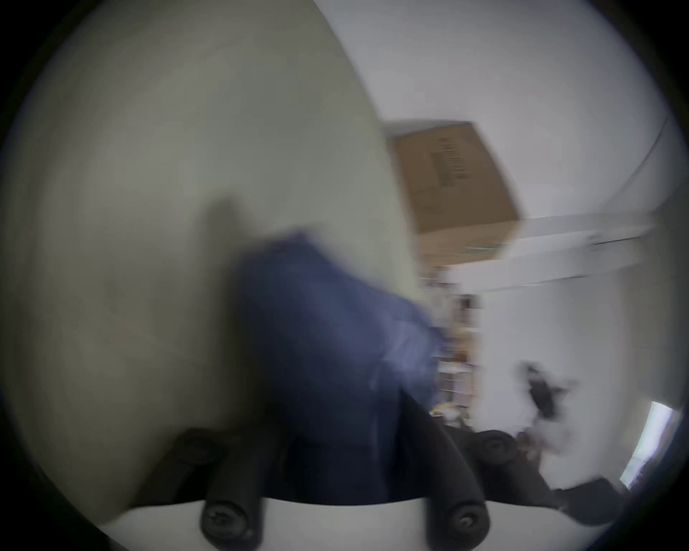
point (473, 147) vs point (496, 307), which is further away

point (496, 307)

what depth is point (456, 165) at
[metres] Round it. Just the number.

0.74

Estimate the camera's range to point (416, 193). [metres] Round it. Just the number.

0.80

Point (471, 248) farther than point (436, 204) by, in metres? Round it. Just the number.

0.12

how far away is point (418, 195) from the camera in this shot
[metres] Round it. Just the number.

0.79

